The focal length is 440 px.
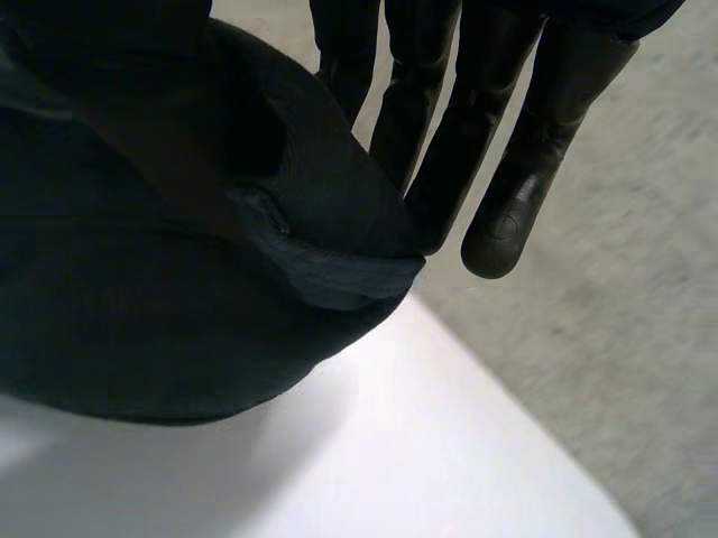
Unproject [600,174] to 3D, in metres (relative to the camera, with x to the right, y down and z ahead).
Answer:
(0.298, -0.111, 0.532)

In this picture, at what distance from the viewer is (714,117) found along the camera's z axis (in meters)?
0.487

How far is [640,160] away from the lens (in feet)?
1.695

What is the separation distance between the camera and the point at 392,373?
0.481m

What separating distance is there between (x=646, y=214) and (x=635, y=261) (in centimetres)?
5.7

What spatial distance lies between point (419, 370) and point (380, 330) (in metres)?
0.064

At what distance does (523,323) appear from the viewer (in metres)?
0.586

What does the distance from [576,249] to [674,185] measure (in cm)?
12.6

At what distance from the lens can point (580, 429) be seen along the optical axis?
0.578 m

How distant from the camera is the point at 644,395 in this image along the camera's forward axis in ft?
1.790

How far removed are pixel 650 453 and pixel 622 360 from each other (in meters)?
0.124

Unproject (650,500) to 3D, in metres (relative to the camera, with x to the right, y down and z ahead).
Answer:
(0.377, 0.301, 0.559)

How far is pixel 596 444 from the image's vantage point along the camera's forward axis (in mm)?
573

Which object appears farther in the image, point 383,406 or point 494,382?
point 494,382

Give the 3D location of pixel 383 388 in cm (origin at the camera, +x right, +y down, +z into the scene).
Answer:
(2.9, 12.7, 45.6)

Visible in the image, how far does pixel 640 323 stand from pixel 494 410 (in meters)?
0.208

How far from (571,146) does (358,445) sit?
16.96 inches

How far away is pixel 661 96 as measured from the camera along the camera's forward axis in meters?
0.501

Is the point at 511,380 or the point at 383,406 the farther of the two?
the point at 511,380

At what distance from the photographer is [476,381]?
0.570 metres

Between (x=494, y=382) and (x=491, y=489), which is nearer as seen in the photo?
(x=491, y=489)
